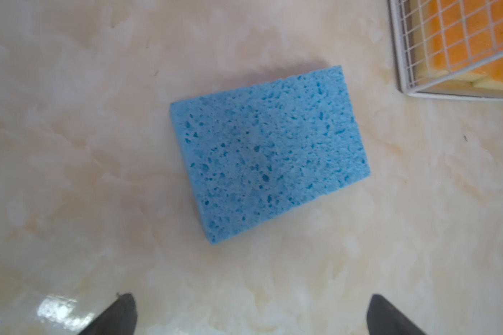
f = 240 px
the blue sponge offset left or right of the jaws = 1.3 centimeters to the right
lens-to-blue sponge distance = 14.8 centimeters
